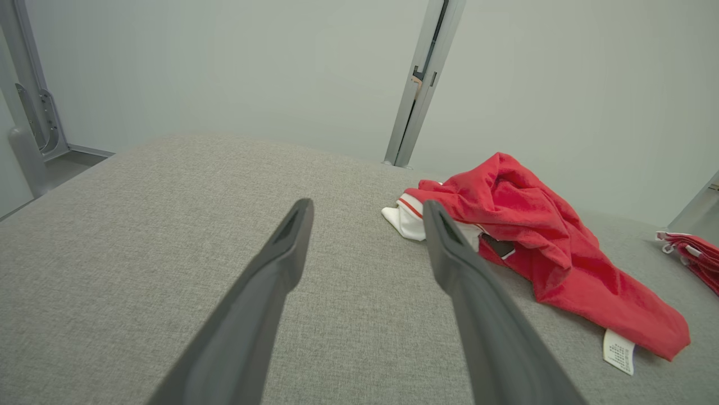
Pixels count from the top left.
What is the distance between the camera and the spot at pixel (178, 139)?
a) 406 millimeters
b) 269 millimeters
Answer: a)
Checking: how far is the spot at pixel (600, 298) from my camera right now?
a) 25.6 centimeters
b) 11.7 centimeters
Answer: a)
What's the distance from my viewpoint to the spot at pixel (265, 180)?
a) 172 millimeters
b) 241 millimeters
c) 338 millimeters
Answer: c)
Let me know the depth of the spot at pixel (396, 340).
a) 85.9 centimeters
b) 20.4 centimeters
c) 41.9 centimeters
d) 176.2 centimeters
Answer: b)
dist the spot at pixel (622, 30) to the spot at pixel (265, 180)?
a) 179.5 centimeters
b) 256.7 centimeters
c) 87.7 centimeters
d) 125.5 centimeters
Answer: c)
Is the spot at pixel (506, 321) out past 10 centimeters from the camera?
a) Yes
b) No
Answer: b)
